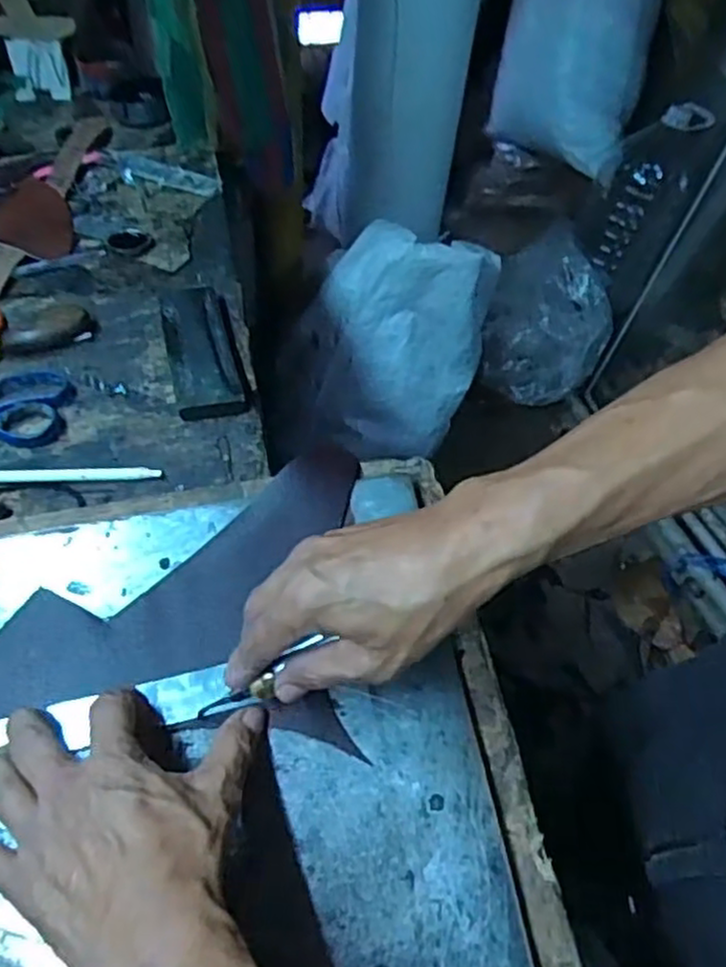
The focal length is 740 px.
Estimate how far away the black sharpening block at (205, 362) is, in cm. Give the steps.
Endpoints: (190, 288), (216, 418)
Actual size ≈ 11.0 cm
Apparent size = √((216 - 190)² + (418 - 288)²) = 133 px
Depth = focal length × actual size / apparent size = 740 × 11.0 / 133 = 61.2 cm
